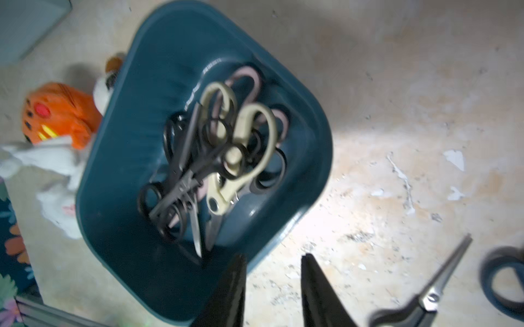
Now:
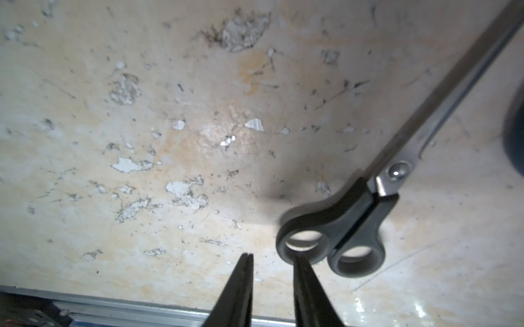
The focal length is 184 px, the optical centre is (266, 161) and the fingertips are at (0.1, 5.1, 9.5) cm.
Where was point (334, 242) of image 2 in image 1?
out of view
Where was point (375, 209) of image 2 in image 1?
[425, 318]
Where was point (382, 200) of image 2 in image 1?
[428, 313]
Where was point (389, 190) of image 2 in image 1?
[431, 307]
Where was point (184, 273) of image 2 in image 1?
out of view
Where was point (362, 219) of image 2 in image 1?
[418, 323]
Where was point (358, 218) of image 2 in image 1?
[416, 322]
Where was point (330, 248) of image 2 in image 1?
out of view
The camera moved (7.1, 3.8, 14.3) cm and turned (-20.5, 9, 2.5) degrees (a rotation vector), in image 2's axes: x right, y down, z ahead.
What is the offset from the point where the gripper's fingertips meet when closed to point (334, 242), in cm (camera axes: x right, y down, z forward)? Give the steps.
Match in image 1: out of view, so can't triangulate
Depth by eye ≈ 9.7 cm
Right of the camera ≈ 3.6 cm
Down from the camera ≈ 4.0 cm
Offset = (right, down, depth) − fingertips = (3.6, 4.0, 9.7) − (0.1, 5.1, 9.5) = (3.5, -1.1, 0.2) cm
Between the fingers? maybe
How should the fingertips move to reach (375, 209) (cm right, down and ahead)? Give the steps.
Match in image 1: (425, 318)
Lens distortion: small, but non-square pixels can throw off triangulation
Depth by eye ≈ 8.5 cm
Right of the camera = (x − centre x) × depth / focal length = (375 − 266) × 8.5 / 184 = 5.0 cm
Down from the camera = (y − centre y) × depth / focal length = (209 − 161) × 8.5 / 184 = 2.2 cm
Offset = (right, down, depth) − fingertips = (5.0, 2.2, 8.5) − (0.1, 5.1, 9.5) = (4.9, -2.9, -1.0) cm
Between the fingers? no
